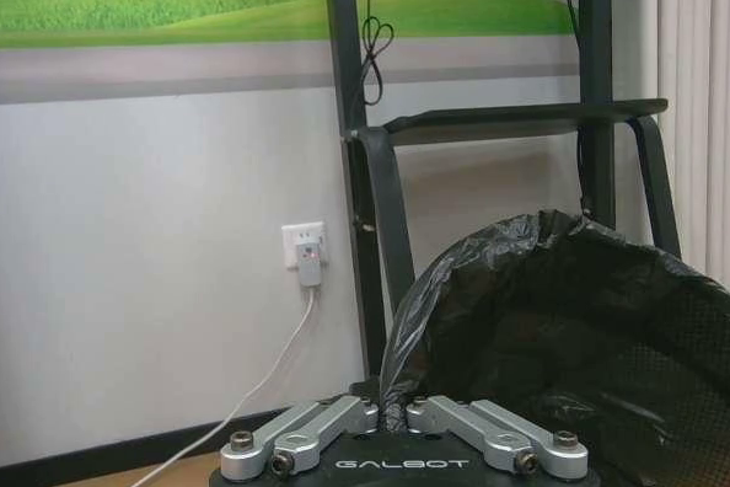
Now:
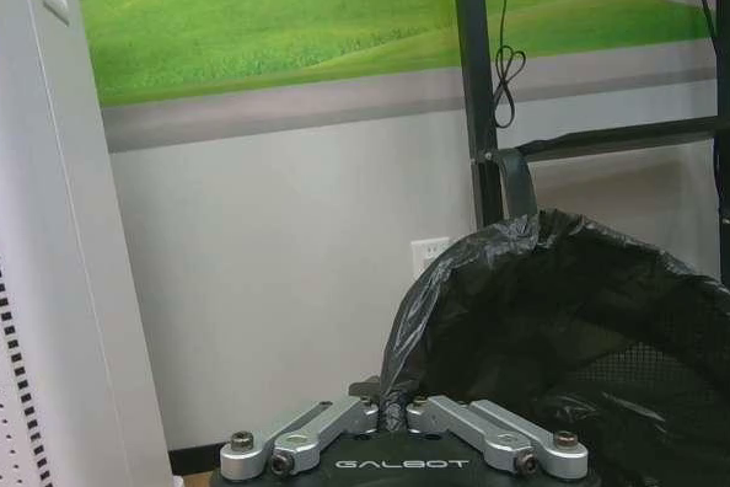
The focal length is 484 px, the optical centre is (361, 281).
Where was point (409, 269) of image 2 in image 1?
[281, 257]
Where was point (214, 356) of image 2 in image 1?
[54, 353]
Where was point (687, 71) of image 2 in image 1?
[554, 65]
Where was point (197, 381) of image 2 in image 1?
[33, 383]
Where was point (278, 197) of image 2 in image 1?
[129, 172]
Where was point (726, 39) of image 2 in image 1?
[585, 35]
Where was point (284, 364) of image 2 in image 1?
[140, 360]
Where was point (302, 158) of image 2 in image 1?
[157, 129]
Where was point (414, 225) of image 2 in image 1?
[285, 208]
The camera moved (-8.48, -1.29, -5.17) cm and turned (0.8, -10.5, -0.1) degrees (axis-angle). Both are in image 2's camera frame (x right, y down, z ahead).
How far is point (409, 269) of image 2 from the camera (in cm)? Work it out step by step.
In image 1: (281, 257)
Lens distortion: small
Corrected for the turn = (281, 257) rotated by (-0.8, 10.5, 0.1) degrees = (370, 264)
Shift in x = 370 − 409 = -39 px
Pixels from centre = 370 − 361 = 9 px
Depth = (focal length × move right − pixels from centre × move ahead) / shift = (484 × (-8.48) − 9 × (-5.17)) / (-39) = (-4104.32 − (-46.53)) / (-39) = -4057.79 / (-39) = 104.0 cm
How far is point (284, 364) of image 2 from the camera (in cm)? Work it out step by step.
In image 1: (140, 360)
Lens distortion: small
Corrected for the turn = (140, 360) rotated by (-0.8, 10.5, 0.1) degrees = (239, 362)
Shift in x = 239 − 284 = -45 px
Pixels from centre = 239 − 361 = -122 px
Depth = (focal length × move right − pixels from centre × move ahead) / shift = (484 × (-8.48) − (-122) × (-5.17)) / (-45) = (-4104.32 − 630.74) / (-45) = -4735.06 / (-45) = 105.2 cm
